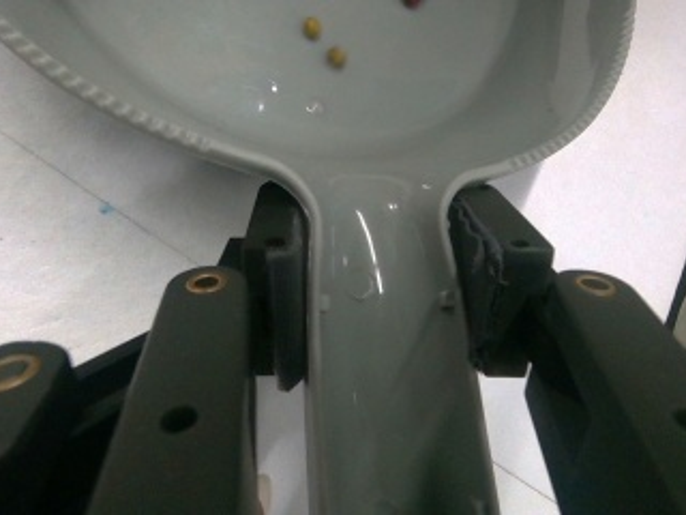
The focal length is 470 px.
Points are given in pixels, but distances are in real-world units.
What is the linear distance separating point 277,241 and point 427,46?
0.087 m

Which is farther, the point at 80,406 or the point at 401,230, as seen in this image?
the point at 401,230

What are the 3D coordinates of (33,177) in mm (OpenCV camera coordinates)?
(-70, -18, 105)

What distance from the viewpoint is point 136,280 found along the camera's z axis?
0.107 m

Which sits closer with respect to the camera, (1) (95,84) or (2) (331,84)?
(1) (95,84)

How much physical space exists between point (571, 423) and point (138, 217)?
9.8 cm

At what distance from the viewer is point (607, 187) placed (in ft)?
0.510

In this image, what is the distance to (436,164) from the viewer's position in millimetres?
110

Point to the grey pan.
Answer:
[211,129]

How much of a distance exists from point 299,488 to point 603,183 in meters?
0.134

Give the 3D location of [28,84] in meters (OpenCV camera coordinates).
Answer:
(-0.074, -0.041, 0.108)

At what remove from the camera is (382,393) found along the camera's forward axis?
0.080 metres

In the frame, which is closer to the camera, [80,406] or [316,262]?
[80,406]

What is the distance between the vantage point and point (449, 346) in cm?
8.4

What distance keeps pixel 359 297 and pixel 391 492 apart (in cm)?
3.3

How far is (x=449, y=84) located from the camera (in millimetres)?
133

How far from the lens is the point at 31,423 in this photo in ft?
0.166

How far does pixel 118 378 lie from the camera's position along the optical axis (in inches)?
2.73
